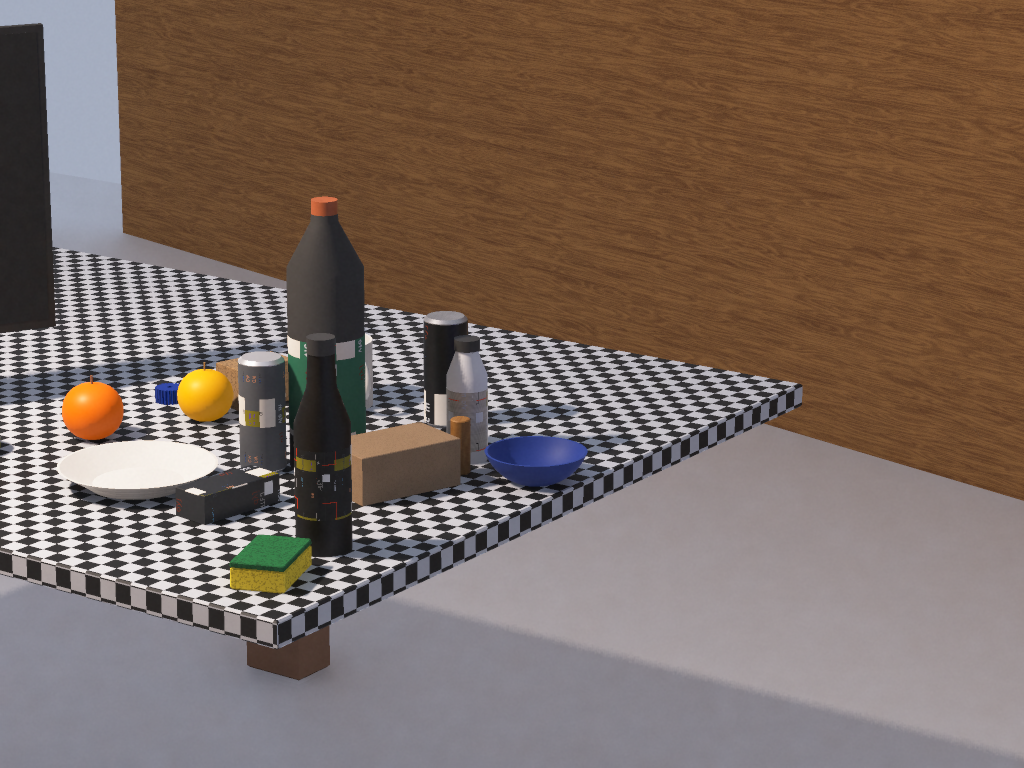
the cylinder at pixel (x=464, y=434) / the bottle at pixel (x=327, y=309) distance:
0.21 metres.
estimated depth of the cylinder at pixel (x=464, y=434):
3.32 metres.
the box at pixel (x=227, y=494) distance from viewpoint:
3.18 metres.
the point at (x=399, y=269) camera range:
7.67 metres.
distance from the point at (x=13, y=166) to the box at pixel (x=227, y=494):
0.58 metres.
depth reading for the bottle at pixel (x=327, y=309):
3.28 metres.
